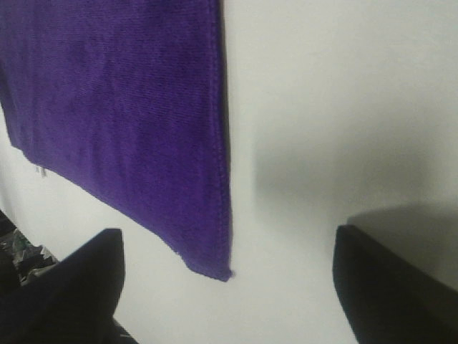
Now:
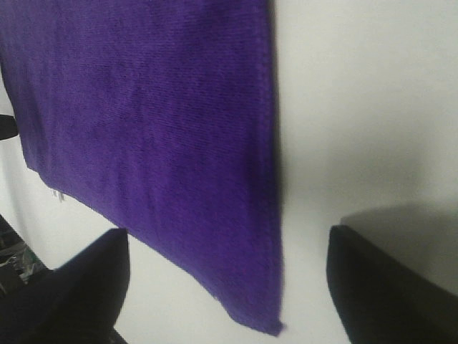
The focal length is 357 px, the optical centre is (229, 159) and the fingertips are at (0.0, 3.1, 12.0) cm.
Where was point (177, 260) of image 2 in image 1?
[145, 223]
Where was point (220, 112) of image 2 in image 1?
[178, 79]
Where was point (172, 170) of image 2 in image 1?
[140, 137]
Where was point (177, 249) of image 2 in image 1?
[146, 212]
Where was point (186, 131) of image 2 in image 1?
[150, 99]
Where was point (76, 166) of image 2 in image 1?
[56, 141]
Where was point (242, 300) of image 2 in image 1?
[197, 251]
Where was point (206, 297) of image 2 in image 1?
[169, 253]
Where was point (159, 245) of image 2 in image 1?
[130, 210]
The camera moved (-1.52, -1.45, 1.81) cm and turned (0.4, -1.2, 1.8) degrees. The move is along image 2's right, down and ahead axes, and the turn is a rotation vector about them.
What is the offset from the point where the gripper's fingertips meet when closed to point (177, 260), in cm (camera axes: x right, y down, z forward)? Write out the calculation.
In image 1: (145, 223)
Lens distortion: small
Corrected for the turn = (145, 223) rotated by (-0.4, 1.2, -1.8) degrees = (155, 228)
Disparity in y = 228 − 260 = -32 px
Pixels from centre = 228 − 159 = 69 px
Depth = (focal length × move down − pixels from centre × move ahead) / disparity = (357 × (-1.45) − 69 × 1.81) / (-32) = (-517.65 − 124.89) / (-32) = -642.54 / (-32) = 20.1 cm
Right of the camera = (x − centre x) × depth / focal length = (177 − 229) × 20.1 / 357 = -2.9 cm
Down from the camera = (y − centre y) × depth / focal length = (260 − 159) × 20.1 / 357 = 5.7 cm
Offset = (right, down, depth) − fingertips = (-2.9, 5.7, 20.1) − (0.0, 3.1, 12.0) = (-2.9, 2.6, 8.1) cm
Between the fingers? no
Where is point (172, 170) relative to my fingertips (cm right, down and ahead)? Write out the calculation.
In image 1: (140, 137)
Lens distortion: small
Corrected for the turn = (140, 137) rotated by (-0.4, 1.2, -1.8) degrees = (147, 142)
Disparity in y = 142 − 170 = -28 px
Pixels from centre = 142 − 159 = -17 px
Depth = (focal length × move down − pixels from centre × move ahead) / disparity = (357 × (-1.45) − (-17) × 1.81) / (-28) = (-517.65 − (-30.77)) / (-28) = -486.88 / (-28) = 17.4 cm
Right of the camera = (x − centre x) × depth / focal length = (172 − 229) × 17.4 / 357 = -2.8 cm
Down from the camera = (y − centre y) × depth / focal length = (170 − 159) × 17.4 / 357 = 0.5 cm
Offset = (right, down, depth) − fingertips = (-2.8, 0.5, 17.4) − (0.0, 3.1, 12.0) = (-2.8, -2.6, 5.4) cm
Between the fingers? no
